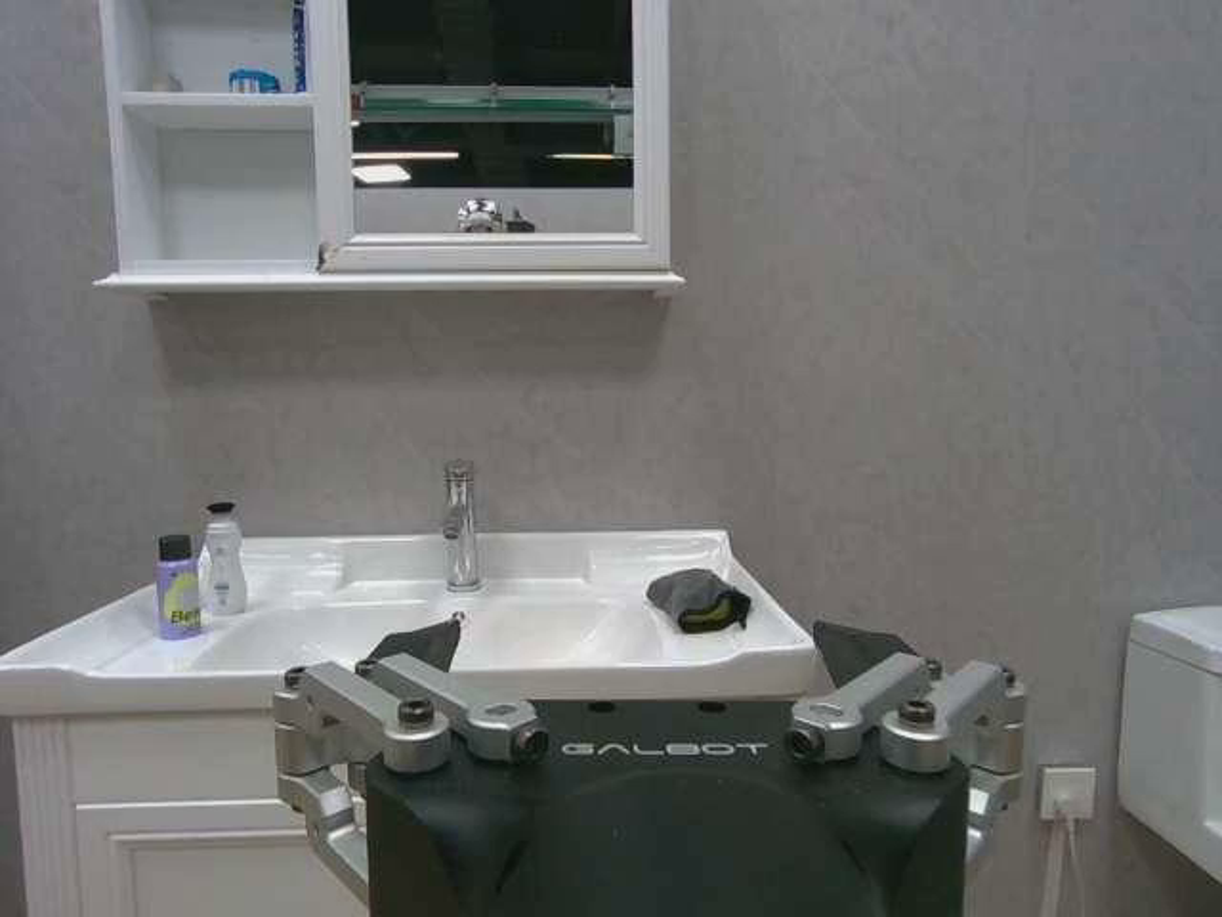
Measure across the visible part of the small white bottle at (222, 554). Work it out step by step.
True span ≈ 13.4 cm
Edges: (222, 503), (222, 614)
Apparent span = 614 - 503 = 111 px
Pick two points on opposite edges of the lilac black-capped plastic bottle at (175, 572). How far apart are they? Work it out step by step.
True span ≈ 11.3 cm
Edges: (173, 535), (181, 638)
Apparent span = √((181 - 173)² + (638 - 535)²) = 103 px
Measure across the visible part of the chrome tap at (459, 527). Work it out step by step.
True span ≈ 17.6 cm
Edges: (456, 461), (463, 590)
Apparent span = √((463 - 456)² + (590 - 461)²) = 129 px
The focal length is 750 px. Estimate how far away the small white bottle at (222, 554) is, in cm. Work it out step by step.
Distance = focal length × true span / apparent span = 750 × 13.4 / 111 = 90.5 cm
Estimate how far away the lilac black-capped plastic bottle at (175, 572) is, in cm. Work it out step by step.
Distance = focal length × true span / apparent span = 750 × 11.3 / 103 = 82.3 cm
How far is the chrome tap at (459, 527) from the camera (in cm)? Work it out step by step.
Distance = focal length × true span / apparent span = 750 × 17.6 / 129 = 102.3 cm
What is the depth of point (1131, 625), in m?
1.078
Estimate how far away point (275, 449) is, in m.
1.027
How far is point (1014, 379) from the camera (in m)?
1.038
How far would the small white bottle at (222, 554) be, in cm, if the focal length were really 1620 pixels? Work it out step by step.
Distance = focal length × true span / apparent span = 1620 × 13.4 / 111 = 195.6 cm
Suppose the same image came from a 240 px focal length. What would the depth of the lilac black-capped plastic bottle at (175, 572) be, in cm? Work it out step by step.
Distance = focal length × true span / apparent span = 240 × 11.3 / 103 = 26.3 cm
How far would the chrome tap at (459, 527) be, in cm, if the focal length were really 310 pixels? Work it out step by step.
Distance = focal length × true span / apparent span = 310 × 17.6 / 129 = 42.3 cm
